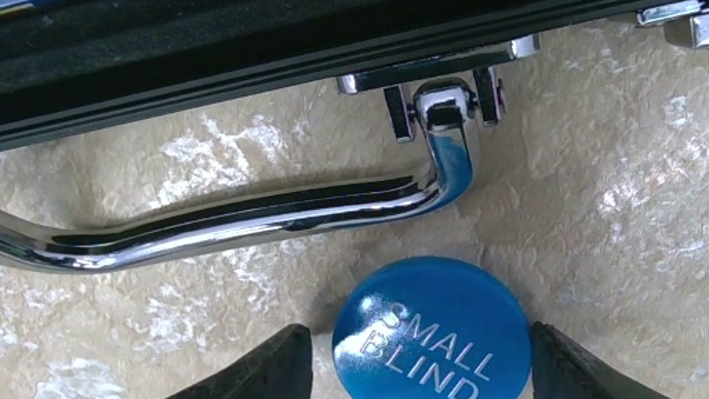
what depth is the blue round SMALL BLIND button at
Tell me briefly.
Maybe 14.4 cm.
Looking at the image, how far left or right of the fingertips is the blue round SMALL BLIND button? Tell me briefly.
Roughly 0.3 cm right.
